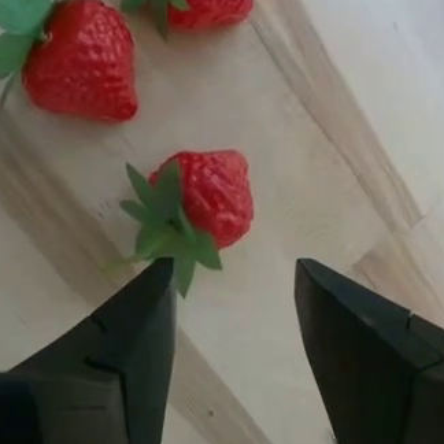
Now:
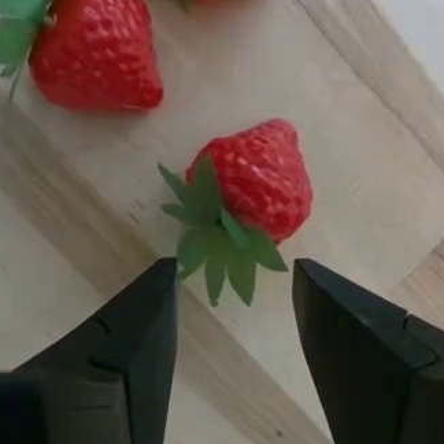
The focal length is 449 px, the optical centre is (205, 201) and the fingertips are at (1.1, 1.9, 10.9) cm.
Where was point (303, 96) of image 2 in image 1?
[257, 123]
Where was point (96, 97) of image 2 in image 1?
[79, 108]
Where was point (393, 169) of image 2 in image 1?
[327, 192]
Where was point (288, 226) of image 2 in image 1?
[232, 235]
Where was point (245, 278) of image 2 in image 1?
[187, 275]
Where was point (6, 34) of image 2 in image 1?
[7, 47]
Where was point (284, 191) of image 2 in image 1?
[234, 203]
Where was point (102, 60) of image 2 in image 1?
[89, 78]
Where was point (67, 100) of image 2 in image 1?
[53, 108]
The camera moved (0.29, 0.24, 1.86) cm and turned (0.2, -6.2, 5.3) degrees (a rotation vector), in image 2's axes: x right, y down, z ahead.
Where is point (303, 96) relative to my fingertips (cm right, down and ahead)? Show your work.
Same point in image 1: (257, 123)
Lens distortion: small
Corrected for the turn = (257, 123) rotated by (-0.2, 6.2, -5.3) degrees = (299, 116)
Disparity in y = 116 − 96 = 20 px
Pixels from centre = 116 − 201 = -85 px
Depth = (focal length × move down − pixels from centre × move ahead) / disparity = (449 × 0.24 − (-85) × 1.86) / 20 = (107.76 − (-158.1)) / 20 = 265.86 / 20 = 13.3 cm
Right of the camera = (x − centre x) × depth / focal length = (303 − 205) × 13.3 / 449 = 2.9 cm
Down from the camera = (y − centre y) × depth / focal length = (96 − 201) × 13.3 / 449 = -3.1 cm
Offset = (right, down, depth) − fingertips = (2.9, -3.1, 13.3) − (1.1, 1.9, 10.9) = (1.8, -5.0, 2.4) cm
Is that point where the fingertips would close? no
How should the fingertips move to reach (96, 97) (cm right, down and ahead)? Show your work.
Same point in image 1: (79, 108)
Lens distortion: small
Corrected for the turn = (79, 108) rotated by (-0.2, 6.2, -5.3) degrees = (122, 121)
Disparity in x = 122 − 96 = 26 px
Pixels from centre = 122 − 205 = -83 px
Depth = (focal length × move right − pixels from centre × move ahead) / disparity = (449 × 0.29 − (-83) × 1.86) / 26 = (130.21 − (-154.38)) / 26 = 284.59 / 26 = 10.9 cm
Right of the camera = (x − centre x) × depth / focal length = (96 − 205) × 10.9 / 449 = -2.6 cm
Down from the camera = (y − centre y) × depth / focal length = (97 − 201) × 10.9 / 449 = -2.5 cm
Offset = (right, down, depth) − fingertips = (-2.6, -2.5, 10.9) − (1.1, 1.9, 10.9) = (-3.7, -4.4, 0.0) cm
Is that point where the fingertips would close? no
